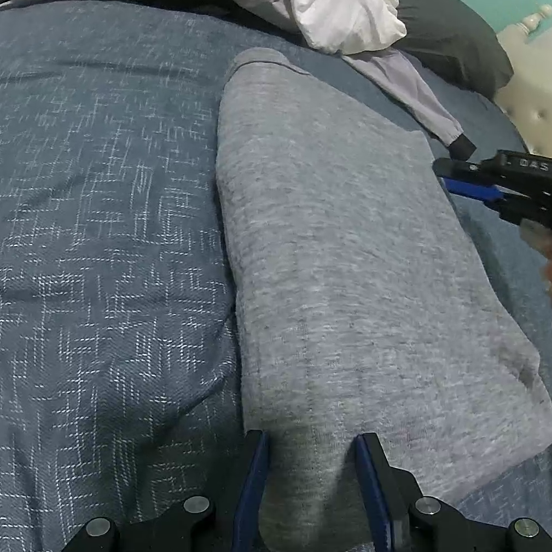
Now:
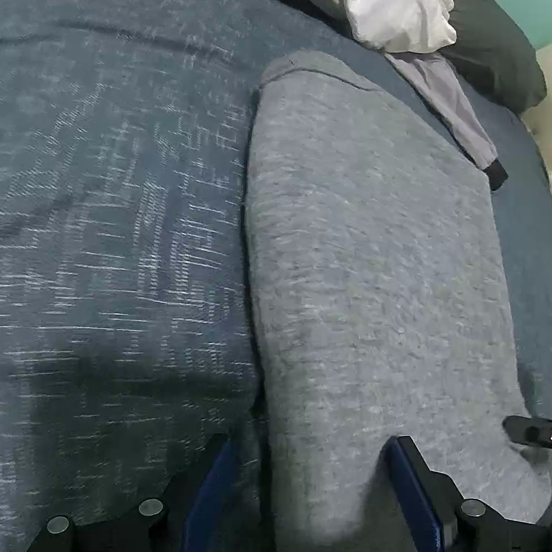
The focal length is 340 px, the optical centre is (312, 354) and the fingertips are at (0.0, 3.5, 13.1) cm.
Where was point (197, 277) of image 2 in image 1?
[178, 224]
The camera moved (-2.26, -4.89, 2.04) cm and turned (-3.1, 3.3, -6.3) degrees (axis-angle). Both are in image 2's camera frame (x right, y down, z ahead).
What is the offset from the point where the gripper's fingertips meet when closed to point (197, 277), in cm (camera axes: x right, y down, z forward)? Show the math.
Match in image 1: (178, 224)
Lens distortion: too large to triangulate
Depth by eye ≈ 11.8 cm
Right of the camera ≈ -4.2 cm
Down from the camera ≈ -2.9 cm
From the fingertips = (right, down, depth) − fingertips = (-4.2, -2.9, 11.8) − (0.0, 3.5, 13.1) = (-4.2, -6.4, -1.3) cm
Between the fingers? no
